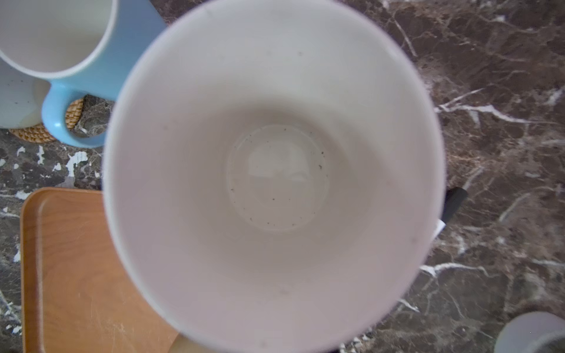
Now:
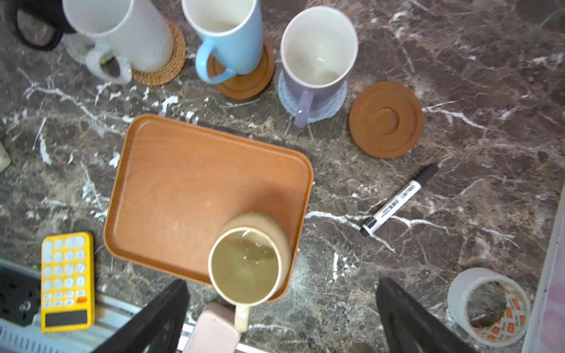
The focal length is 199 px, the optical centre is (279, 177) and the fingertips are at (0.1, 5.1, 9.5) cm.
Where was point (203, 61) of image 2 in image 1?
[56, 120]
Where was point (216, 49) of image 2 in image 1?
[80, 91]
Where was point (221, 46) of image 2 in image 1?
[85, 84]
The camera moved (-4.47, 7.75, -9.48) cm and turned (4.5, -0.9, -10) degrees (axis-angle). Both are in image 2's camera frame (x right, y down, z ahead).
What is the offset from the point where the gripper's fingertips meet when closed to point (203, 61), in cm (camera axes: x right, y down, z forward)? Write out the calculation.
Same point in image 1: (56, 120)
Lens distortion: small
Corrected for the turn = (56, 120) rotated by (-4.5, 0.9, 10) degrees = (80, 102)
Parallax in x = 80 - 203 = -123 px
Pixels from centre = 80 - 279 = -199 px
Depth = (focal length * move right - pixels from centre * move ahead) / parallax = (199 * (-4.47) - (-199) * (-9.48)) / (-123) = (-889.53 - 1886.52) / (-123) = -2776.05 / (-123) = 22.6 cm
Right of the camera ~ -8.7 cm
Down from the camera ~ -12.3 cm
Offset = (right, down, depth) - fingertips = (-8.7, -12.3, 22.6) - (0.1, 5.1, 9.5) = (-8.8, -17.4, 13.1) cm
Is that point where the fingertips would close? no
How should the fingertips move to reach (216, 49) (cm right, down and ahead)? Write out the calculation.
Same point in image 1: (80, 91)
Lens distortion: small
Corrected for the turn = (80, 91) rotated by (-4.5, 0.9, 10) degrees = (109, 79)
Parallax in x = 109 - 216 = -107 px
Pixels from centre = 109 - 279 = -170 px
Depth = (focal length * move right - pixels from centre * move ahead) / parallax = (199 * (-4.47) - (-170) * (-9.48)) / (-107) = (-889.53 - 1611.6) / (-107) = -2501.13 / (-107) = 23.4 cm
Right of the camera ~ -7.5 cm
Down from the camera ~ -14.1 cm
Offset = (right, down, depth) - fingertips = (-7.5, -14.1, 23.4) - (0.1, 5.1, 9.5) = (-7.6, -19.2, 13.9) cm
Is that point where the fingertips would close? no
